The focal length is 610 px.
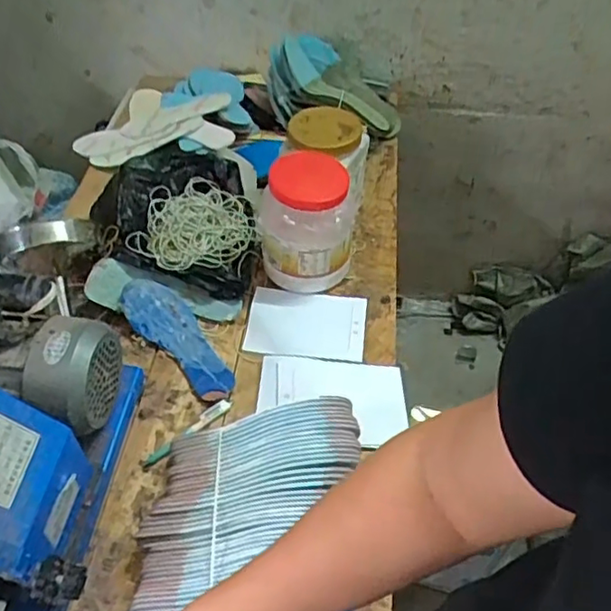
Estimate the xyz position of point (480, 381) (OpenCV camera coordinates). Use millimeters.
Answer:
(495, 216, 1719)

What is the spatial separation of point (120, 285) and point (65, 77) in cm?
82.0

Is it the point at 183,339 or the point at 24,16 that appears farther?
the point at 24,16

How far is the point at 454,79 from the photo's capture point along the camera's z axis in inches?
52.77

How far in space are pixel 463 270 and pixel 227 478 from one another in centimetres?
117.0

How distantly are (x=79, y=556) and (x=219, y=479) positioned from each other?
176 mm

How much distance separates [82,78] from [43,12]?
0.165m

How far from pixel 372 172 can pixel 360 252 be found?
209mm

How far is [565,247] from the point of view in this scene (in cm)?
163.4

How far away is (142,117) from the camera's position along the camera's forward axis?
1.307 metres

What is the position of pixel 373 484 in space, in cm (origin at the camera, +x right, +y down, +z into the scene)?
(4.5, 11.8, 40.0)

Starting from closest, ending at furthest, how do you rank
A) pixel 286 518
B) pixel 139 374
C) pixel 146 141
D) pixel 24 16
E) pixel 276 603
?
pixel 276 603 < pixel 286 518 < pixel 139 374 < pixel 146 141 < pixel 24 16

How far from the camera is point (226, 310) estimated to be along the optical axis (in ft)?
3.072

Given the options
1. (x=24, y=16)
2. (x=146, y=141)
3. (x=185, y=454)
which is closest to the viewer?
(x=185, y=454)

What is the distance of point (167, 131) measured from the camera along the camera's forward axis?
1188mm

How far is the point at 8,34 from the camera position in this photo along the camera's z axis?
1396mm

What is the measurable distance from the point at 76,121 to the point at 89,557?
47.26 inches

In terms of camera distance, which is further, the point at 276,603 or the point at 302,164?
the point at 302,164

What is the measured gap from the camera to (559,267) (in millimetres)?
1541

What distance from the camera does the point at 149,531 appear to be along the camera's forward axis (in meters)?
0.669

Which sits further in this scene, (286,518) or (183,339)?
(183,339)

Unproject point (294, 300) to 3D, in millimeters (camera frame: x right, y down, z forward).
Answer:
(-18, -8, 958)

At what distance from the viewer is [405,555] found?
400 mm
